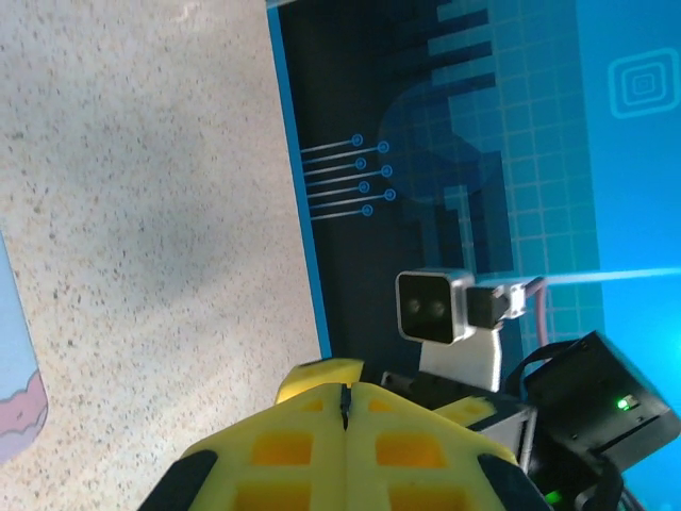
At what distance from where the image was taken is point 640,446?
0.768ft

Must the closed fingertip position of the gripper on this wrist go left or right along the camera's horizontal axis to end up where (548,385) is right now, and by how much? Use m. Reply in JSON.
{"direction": "right", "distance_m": 0.128}

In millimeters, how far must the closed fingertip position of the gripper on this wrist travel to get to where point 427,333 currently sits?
158

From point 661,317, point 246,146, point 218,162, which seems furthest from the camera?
point 661,317

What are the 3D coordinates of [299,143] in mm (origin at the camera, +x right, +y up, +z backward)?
(-68, 184, -684)

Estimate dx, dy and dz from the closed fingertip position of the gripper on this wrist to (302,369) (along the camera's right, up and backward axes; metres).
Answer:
(-0.024, -0.035, -0.156)

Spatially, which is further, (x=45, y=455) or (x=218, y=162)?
(x=218, y=162)

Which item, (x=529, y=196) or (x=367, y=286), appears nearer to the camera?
(x=529, y=196)

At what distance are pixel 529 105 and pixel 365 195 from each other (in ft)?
0.870

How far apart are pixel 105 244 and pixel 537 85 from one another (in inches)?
22.20

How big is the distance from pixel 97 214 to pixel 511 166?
1.714 feet

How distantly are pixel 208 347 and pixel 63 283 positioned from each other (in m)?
0.153

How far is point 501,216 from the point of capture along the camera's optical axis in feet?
1.978

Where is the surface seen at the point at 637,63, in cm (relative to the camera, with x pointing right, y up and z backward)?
(38.1, 24.5, -52.5)

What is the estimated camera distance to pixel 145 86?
347 millimetres

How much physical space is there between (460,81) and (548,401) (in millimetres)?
487

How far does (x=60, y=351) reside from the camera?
25.2 centimetres

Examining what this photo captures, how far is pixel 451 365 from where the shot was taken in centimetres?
23.9

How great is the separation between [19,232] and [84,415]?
0.120m

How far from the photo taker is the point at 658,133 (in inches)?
20.76

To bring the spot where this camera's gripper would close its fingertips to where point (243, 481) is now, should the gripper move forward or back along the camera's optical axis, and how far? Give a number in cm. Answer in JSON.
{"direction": "back", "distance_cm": 3.5}

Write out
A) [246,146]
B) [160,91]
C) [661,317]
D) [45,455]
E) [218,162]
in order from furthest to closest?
[661,317], [246,146], [218,162], [160,91], [45,455]

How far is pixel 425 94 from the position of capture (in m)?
0.614

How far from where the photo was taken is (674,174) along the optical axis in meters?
0.527

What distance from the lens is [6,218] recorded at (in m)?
0.232

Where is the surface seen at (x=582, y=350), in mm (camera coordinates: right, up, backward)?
(148, -58, -251)

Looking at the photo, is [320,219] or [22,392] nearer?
[22,392]
